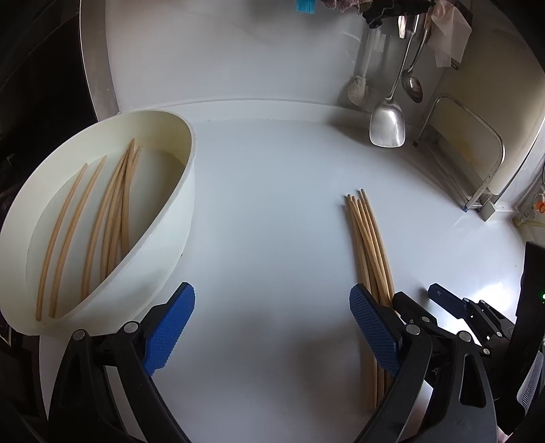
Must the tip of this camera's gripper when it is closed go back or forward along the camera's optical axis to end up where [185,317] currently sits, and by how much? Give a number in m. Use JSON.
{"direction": "back", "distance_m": 0.035}

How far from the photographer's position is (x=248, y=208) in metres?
0.223

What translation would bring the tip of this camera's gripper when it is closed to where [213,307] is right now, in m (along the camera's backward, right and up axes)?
(-0.027, -0.048, -0.030)

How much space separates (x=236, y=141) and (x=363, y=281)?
26.2 centimetres

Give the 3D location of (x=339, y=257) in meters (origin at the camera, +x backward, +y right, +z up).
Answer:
(-0.197, 0.066, -0.029)

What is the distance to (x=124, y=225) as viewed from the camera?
15.8 cm

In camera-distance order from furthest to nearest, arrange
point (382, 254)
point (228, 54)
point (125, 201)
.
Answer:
point (228, 54) → point (382, 254) → point (125, 201)

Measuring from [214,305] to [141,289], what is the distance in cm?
6.3

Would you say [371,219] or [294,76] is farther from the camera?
[294,76]

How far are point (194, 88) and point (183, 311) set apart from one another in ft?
1.219

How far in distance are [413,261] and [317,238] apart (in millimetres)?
121

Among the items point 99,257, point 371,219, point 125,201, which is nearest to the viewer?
point 99,257

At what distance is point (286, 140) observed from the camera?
0.315 metres

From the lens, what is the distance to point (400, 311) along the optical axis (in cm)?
14.6

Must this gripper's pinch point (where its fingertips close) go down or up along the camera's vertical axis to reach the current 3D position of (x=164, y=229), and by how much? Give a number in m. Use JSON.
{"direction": "up", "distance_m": 0.034}

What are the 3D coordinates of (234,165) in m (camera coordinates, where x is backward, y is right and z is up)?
(-0.266, -0.050, 0.083)

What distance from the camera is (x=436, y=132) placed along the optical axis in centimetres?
36.0

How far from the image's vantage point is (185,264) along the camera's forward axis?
177mm

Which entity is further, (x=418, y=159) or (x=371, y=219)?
(x=418, y=159)

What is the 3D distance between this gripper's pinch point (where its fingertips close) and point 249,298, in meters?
0.046

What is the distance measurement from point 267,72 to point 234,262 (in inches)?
12.85

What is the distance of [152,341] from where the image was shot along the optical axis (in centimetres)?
6.3

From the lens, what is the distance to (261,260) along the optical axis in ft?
0.617

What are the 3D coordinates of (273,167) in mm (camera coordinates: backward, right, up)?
(-269, 1, 79)

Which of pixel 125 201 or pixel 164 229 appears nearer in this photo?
pixel 164 229

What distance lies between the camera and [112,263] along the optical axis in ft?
0.448

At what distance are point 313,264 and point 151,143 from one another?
256mm
